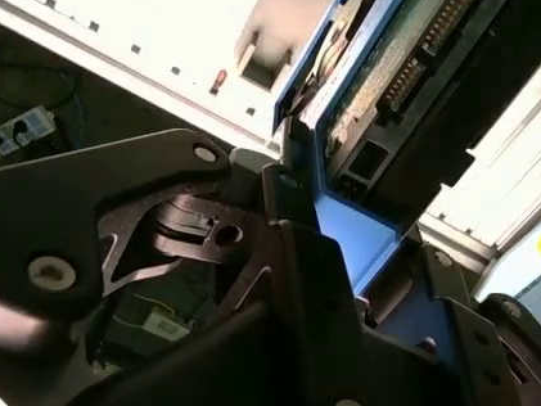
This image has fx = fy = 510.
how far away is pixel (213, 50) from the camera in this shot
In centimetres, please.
about 46.9 centimetres
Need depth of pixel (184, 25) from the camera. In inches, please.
about 18.0 inches
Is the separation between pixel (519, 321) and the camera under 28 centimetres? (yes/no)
yes
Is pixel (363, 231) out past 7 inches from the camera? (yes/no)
no
